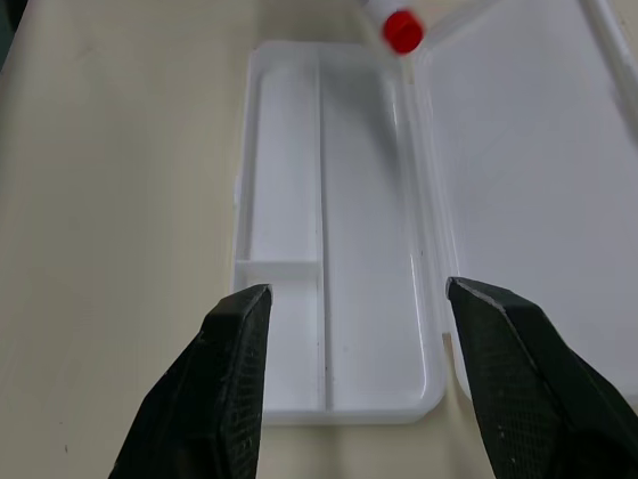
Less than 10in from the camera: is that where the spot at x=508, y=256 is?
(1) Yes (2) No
(1) Yes
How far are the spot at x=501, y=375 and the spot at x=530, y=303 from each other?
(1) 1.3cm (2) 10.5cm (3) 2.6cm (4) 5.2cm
(1) 1.3cm
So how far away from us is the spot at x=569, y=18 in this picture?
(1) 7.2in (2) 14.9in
(1) 7.2in
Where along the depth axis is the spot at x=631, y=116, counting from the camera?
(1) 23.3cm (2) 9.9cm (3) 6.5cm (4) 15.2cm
(4) 15.2cm
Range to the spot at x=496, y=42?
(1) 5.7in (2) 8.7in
(2) 8.7in
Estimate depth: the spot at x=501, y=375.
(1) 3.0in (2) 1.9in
(1) 3.0in
